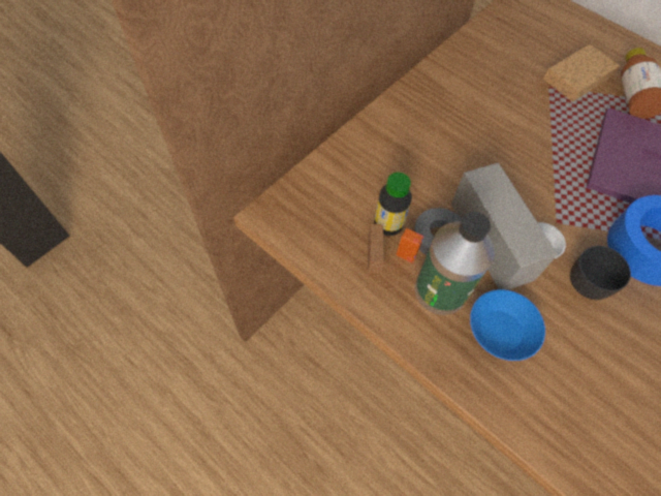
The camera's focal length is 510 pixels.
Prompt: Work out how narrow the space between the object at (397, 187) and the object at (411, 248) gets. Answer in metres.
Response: ~0.020 m

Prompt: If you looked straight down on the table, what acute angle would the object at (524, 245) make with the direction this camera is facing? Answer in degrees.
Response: ~23 deg

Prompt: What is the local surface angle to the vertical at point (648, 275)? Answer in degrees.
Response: ~0 deg

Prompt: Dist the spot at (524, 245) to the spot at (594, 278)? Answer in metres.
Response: ~0.139 m

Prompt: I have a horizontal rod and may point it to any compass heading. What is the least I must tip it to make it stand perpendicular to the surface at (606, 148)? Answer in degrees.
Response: ~90 deg

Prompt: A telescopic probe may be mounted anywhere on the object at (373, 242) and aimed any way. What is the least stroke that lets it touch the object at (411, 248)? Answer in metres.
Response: ~0.021 m

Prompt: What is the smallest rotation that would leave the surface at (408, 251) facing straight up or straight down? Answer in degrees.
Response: ~90 deg

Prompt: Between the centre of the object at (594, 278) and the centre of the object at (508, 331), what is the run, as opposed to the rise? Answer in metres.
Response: ~0.155 m

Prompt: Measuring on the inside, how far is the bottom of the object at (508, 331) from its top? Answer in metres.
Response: ~0.023 m

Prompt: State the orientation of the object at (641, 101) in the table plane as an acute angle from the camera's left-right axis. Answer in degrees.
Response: ~84 deg

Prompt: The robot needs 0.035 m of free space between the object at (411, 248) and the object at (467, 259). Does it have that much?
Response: no

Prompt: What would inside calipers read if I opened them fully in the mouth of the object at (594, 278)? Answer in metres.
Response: ~0.063 m

